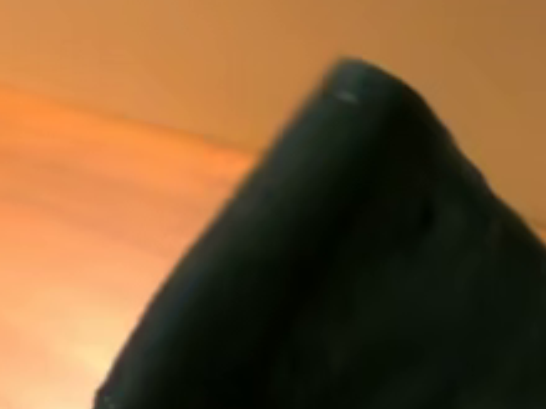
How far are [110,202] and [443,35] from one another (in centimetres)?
29.0

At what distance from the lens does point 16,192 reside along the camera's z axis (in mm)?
618

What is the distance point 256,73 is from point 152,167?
0.14 m

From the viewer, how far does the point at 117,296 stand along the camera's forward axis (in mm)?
515

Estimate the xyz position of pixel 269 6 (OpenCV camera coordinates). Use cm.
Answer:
(-0.3, -10.0, 40.6)

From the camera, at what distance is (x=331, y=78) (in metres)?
0.43

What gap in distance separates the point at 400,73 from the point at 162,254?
0.670 feet

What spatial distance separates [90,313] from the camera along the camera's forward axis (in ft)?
1.69

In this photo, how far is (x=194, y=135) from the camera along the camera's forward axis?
1.906ft

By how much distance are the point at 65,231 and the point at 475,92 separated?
310 mm

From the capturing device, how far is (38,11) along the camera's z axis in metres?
0.55

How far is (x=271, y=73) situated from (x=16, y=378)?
25.2cm

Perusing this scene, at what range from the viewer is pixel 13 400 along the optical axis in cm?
49.3

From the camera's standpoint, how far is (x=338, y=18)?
1.271 feet

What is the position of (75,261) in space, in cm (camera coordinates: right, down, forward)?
(-13.7, 4.0, 54.8)

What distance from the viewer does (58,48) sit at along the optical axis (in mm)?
583

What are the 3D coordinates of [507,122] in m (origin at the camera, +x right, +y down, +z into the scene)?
(0.104, -0.038, 0.392)
